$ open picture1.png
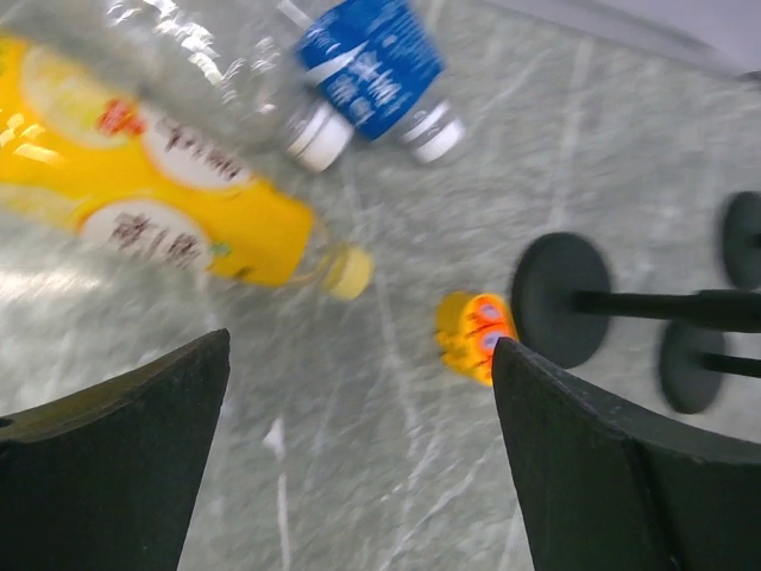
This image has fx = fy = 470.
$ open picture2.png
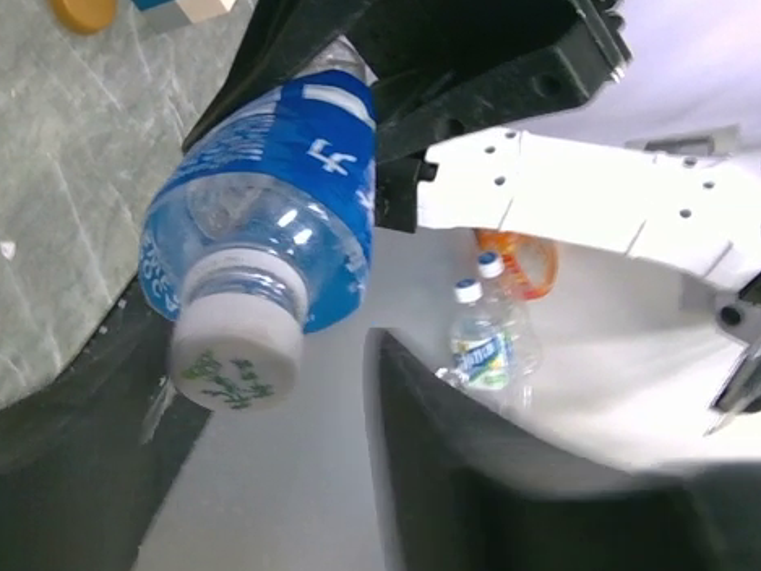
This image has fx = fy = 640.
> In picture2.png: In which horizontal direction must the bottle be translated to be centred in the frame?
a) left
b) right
b
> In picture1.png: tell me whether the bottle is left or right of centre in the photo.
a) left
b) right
a
